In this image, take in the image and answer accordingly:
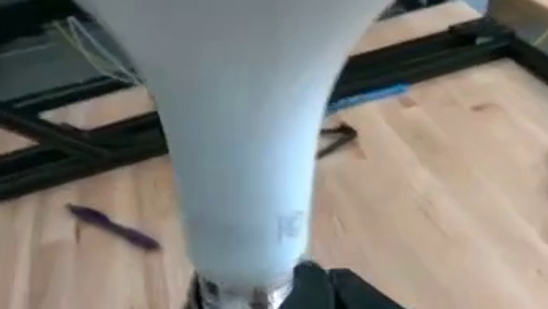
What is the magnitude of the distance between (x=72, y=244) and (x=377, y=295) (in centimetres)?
47.1

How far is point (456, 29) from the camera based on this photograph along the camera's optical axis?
0.677 meters

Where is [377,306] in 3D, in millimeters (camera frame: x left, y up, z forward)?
(-17, -25, 82)

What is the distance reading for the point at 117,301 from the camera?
1.414 feet

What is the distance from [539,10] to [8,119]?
0.755m

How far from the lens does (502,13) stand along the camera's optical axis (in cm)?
89.1

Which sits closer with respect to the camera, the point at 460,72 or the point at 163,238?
the point at 163,238

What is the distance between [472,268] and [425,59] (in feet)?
1.074

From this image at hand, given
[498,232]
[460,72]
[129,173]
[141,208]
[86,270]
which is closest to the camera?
[498,232]

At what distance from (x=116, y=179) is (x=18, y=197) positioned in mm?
116

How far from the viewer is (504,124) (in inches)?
21.02

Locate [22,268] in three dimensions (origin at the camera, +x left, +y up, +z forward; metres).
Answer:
(0.240, -0.110, 0.485)

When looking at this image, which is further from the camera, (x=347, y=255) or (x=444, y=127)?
(x=444, y=127)

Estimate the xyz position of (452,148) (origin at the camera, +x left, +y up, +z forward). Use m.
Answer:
(-0.181, 0.006, 0.518)

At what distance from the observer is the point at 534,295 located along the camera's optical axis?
364 mm

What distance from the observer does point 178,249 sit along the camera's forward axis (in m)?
0.470

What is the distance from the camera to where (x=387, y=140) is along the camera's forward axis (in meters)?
0.547

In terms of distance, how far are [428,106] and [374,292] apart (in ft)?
1.728

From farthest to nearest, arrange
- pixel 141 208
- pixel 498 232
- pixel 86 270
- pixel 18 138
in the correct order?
pixel 18 138 > pixel 141 208 > pixel 86 270 > pixel 498 232

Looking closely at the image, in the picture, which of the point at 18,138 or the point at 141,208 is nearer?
the point at 141,208

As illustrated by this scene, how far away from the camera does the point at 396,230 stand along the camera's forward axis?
441mm

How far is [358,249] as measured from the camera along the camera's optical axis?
0.431m

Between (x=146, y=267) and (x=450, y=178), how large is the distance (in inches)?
11.61
